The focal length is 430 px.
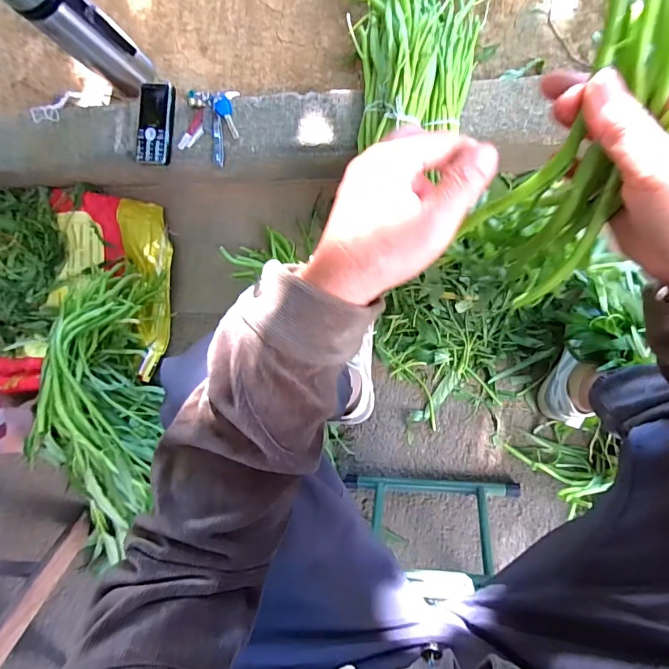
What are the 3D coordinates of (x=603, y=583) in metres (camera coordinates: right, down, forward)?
(0.204, 0.187, 0.313)

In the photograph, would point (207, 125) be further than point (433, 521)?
No

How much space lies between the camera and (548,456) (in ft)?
2.31

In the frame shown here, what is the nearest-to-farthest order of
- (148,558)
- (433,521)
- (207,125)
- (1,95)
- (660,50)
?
1. (660,50)
2. (148,558)
3. (207,125)
4. (433,521)
5. (1,95)

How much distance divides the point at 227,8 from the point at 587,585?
96.4 cm

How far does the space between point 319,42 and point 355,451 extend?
28.21 inches

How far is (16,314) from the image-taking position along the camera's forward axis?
897 millimetres

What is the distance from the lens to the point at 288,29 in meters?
0.72

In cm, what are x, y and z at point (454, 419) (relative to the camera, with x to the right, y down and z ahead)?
(21.7, 15.0, 74.5)

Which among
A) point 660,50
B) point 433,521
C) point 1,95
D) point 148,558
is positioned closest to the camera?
point 660,50

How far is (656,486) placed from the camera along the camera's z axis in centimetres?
28.6

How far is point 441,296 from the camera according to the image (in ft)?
2.30

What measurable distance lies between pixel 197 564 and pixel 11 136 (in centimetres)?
88.5

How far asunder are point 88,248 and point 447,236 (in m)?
0.85

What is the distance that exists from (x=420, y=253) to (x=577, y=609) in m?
0.30

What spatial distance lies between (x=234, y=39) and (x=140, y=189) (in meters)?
0.34

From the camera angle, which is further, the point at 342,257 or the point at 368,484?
the point at 368,484

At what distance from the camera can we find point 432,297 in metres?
0.71

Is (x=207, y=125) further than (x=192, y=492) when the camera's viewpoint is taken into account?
Yes

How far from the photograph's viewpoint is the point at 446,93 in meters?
0.55

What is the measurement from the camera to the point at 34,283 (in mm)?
883

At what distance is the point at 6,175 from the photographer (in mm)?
819

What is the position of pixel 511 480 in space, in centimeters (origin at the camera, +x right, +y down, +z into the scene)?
(30.8, 25.0, 71.9)
